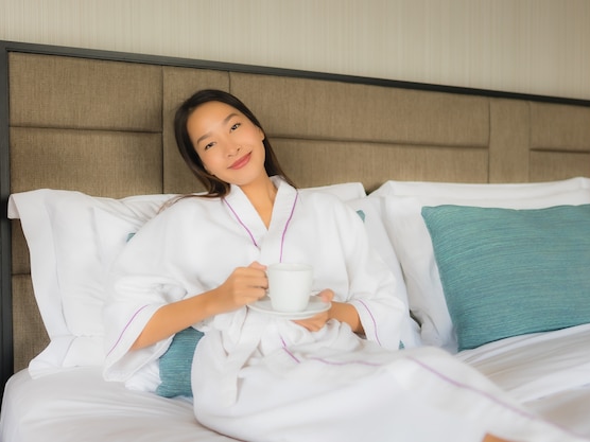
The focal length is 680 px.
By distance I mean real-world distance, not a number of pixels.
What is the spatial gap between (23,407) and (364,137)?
137 cm

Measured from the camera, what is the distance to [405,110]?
7.86 feet

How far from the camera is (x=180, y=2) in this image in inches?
82.5

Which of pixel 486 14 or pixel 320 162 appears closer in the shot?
pixel 320 162

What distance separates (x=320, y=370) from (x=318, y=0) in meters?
1.56

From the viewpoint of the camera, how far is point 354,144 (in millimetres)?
2296

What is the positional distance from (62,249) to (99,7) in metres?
0.74

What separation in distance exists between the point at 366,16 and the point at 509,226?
3.11ft

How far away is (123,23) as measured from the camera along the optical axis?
2006 mm

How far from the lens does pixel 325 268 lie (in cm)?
167

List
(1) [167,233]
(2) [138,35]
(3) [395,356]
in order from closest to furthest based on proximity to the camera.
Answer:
(3) [395,356] → (1) [167,233] → (2) [138,35]

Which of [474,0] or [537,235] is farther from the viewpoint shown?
[474,0]

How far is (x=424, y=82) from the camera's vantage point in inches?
102

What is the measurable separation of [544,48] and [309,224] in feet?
5.86

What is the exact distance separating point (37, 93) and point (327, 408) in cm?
119

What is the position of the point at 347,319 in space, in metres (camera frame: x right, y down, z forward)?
(0.12, 0.23, 1.57)

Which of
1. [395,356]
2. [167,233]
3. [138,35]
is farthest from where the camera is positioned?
[138,35]

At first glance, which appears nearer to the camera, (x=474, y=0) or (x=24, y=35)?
(x=24, y=35)

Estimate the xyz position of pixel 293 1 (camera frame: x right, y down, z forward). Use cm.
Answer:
(-1, -74, 230)

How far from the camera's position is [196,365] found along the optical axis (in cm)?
142

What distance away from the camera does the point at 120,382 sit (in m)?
1.57

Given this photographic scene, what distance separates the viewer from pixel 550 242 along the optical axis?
6.67 feet

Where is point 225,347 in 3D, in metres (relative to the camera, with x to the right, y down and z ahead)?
(-0.15, 0.27, 1.44)
